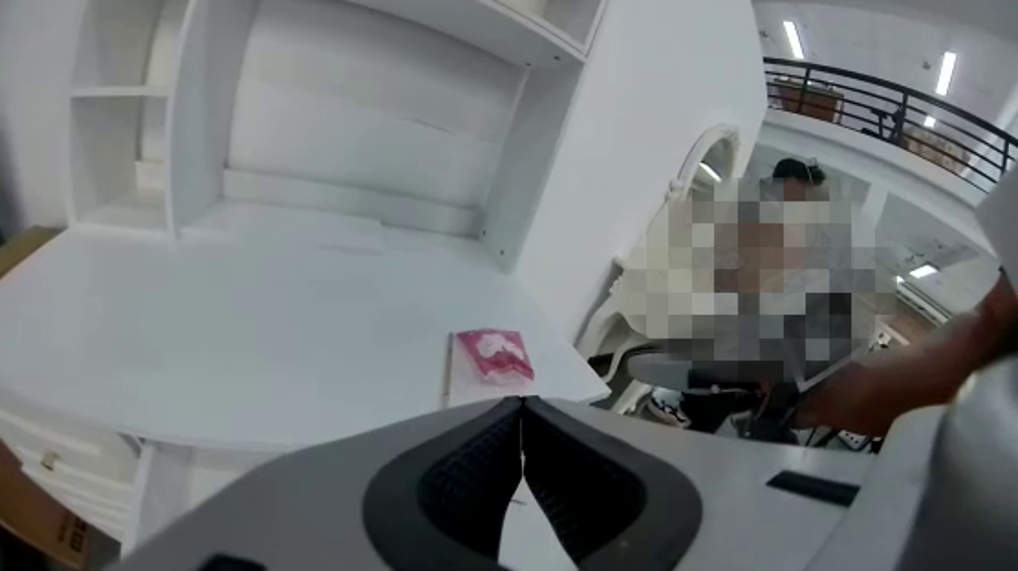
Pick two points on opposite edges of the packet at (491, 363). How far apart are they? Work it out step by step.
Real size ≈ 10.7 cm
Opposite edges: (448, 370), (530, 358)
Size in pixels = √((530 − 448)² + (370 − 358)²) = 83 px
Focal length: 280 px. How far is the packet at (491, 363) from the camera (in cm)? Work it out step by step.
Depth = focal length × real size / size in pixels = 280 × 10.7 / 83 = 36.1 cm
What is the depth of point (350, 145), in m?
0.576
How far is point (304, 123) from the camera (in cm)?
50.3
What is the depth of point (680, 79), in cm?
93.1
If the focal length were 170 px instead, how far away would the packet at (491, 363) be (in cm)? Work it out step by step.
Depth = focal length × real size / size in pixels = 170 × 10.7 / 83 = 21.9 cm
